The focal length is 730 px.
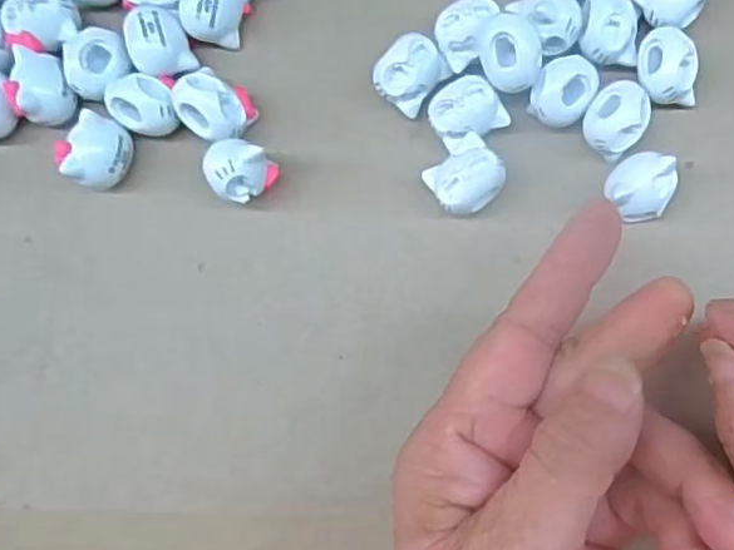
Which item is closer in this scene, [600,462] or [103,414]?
[600,462]

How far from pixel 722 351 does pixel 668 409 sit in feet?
0.131

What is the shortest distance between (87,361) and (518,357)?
17.6cm

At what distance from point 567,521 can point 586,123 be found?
0.143 meters

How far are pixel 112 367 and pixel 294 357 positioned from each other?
6.7 cm

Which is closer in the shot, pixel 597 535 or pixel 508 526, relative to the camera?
pixel 508 526

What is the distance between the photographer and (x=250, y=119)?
0.287 metres

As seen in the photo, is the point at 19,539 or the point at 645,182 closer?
the point at 645,182

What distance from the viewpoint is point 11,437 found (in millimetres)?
302

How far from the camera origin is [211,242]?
29.3 centimetres

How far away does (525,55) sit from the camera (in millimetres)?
247

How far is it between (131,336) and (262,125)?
0.300 ft

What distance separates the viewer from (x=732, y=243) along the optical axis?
0.786 feet

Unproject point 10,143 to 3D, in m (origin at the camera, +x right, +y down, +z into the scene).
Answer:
(-0.132, -0.050, 0.324)

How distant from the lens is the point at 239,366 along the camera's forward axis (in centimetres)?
28.2

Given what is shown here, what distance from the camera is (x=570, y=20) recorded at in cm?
24.8

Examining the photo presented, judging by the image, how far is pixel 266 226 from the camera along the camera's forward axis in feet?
0.944

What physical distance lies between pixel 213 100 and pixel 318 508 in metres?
0.147

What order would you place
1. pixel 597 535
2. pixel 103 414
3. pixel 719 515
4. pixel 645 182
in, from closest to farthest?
pixel 719 515, pixel 597 535, pixel 645 182, pixel 103 414

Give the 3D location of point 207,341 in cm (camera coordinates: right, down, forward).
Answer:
(-5.5, 2.5, 28.6)

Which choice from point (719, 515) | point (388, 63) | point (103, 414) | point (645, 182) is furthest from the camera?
point (103, 414)

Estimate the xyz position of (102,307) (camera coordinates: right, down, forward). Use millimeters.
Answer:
(-92, 13, 296)

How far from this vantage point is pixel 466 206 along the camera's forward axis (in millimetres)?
255
